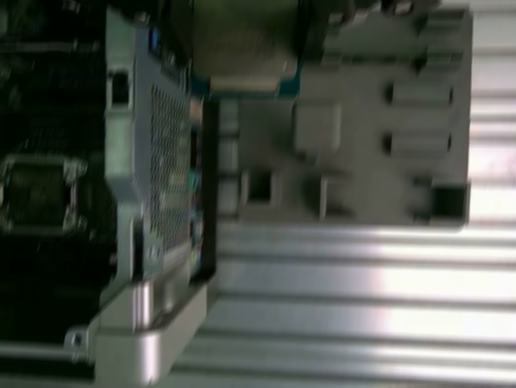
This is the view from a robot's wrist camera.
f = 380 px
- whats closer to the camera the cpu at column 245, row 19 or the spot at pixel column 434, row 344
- The cpu at column 245, row 19.
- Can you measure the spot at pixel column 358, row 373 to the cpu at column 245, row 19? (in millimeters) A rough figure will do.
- Roughly 349 mm.
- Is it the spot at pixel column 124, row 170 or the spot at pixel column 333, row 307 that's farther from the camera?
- The spot at pixel column 333, row 307.
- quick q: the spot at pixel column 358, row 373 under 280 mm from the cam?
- No.
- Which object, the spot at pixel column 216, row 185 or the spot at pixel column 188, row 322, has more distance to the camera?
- The spot at pixel column 216, row 185.
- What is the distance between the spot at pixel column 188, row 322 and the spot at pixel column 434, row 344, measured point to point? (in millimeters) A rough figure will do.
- Roughly 246 mm.
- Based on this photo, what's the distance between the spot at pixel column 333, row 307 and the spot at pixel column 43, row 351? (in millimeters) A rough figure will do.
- Roughly 251 mm.
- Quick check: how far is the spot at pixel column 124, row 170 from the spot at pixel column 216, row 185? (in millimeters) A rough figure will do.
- Roughly 157 mm.
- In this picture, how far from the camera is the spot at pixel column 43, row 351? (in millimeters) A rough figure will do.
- Roughly 221 mm.
